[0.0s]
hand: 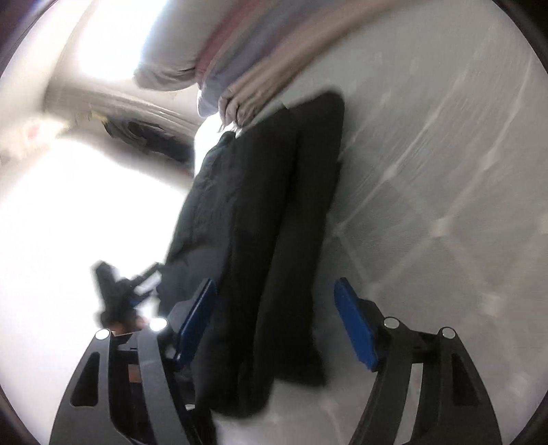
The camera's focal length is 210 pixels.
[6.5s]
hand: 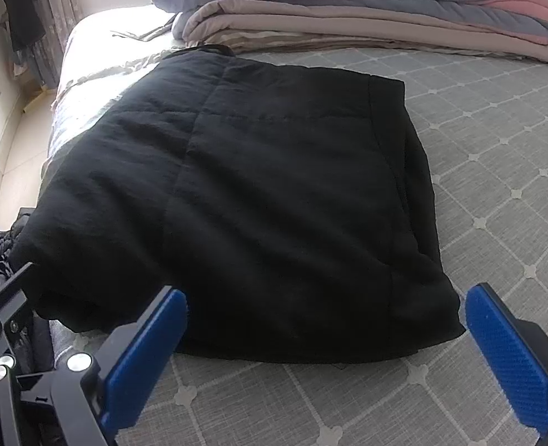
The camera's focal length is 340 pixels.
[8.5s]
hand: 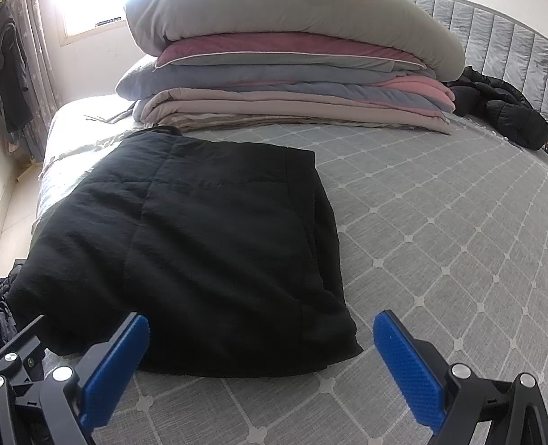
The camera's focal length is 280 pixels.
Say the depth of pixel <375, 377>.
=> Approximately 24.5 centimeters.
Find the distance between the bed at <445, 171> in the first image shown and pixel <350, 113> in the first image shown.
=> Approximately 16.6 centimeters.
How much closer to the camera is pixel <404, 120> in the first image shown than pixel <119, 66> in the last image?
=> 191.6 centimeters.
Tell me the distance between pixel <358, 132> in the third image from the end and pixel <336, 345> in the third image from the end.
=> Approximately 25.1 centimeters.
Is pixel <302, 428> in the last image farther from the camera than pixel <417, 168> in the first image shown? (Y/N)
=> Y.
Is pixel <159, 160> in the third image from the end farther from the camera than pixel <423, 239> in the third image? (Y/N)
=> Y.
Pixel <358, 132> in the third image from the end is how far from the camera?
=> Approximately 23.5 centimeters.
